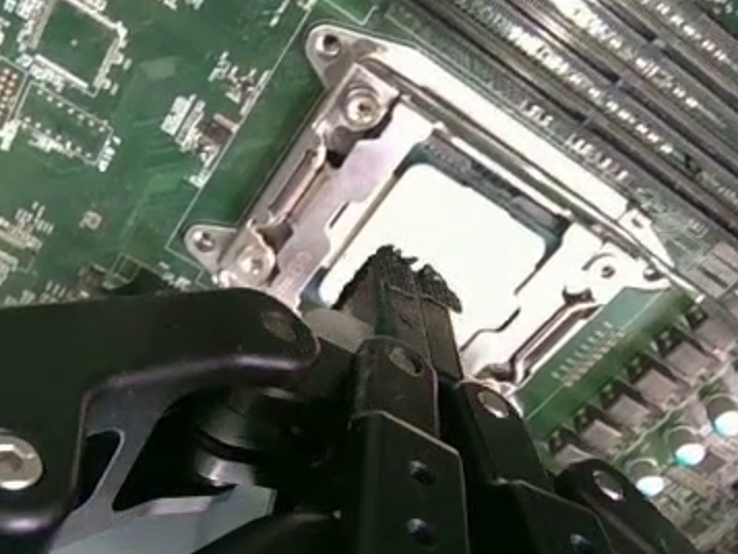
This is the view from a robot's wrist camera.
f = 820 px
Can you tell if the spot at pixel (724, 335) is closer to the camera than the spot at pixel (519, 530)?
[A] Yes [B] No
B
Say the depth of the spot at pixel (23, 269).
[A] 20.7 cm [B] 35.8 cm [C] 61.9 cm
A
How far off is the spot at pixel (149, 222) from whoever took this picture?
[A] 19.9 cm [B] 9.3 cm
A
the spot at pixel (397, 166) vs the spot at pixel (172, 443), which is further away
[A] the spot at pixel (172, 443) [B] the spot at pixel (397, 166)
B
In this picture, how far from the camera is the spot at pixel (433, 120)?
[A] 17.9 cm [B] 10.9 cm
A
what is distance between the spot at pixel (149, 222) and the spot at pixel (724, 335)
[A] 4.3 cm [B] 14.5 cm [C] 26.7 cm [D] 7.9 cm
B
